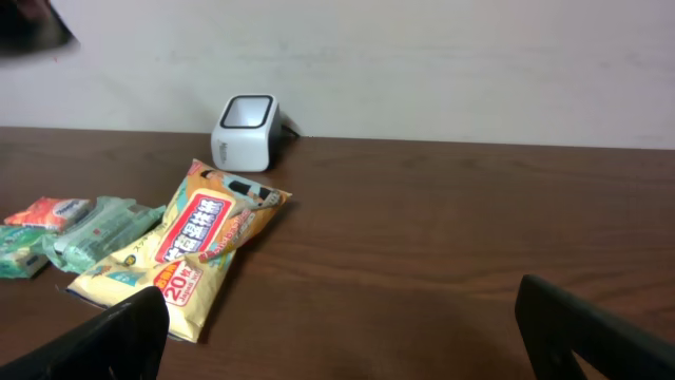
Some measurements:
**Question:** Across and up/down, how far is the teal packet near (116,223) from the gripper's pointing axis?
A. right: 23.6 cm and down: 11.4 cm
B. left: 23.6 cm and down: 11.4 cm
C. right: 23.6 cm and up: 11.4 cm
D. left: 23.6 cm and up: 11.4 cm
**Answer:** B

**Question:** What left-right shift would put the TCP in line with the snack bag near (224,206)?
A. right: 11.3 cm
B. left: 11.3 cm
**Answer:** B

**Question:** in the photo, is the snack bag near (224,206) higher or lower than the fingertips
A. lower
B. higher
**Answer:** B

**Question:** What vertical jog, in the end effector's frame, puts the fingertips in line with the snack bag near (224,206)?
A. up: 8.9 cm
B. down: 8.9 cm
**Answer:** B

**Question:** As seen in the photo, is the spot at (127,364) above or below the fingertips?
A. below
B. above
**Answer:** A

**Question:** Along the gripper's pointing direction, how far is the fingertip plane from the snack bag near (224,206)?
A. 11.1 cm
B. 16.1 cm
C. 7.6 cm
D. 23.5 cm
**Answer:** D

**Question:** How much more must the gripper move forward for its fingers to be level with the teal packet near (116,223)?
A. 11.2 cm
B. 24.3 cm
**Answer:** B

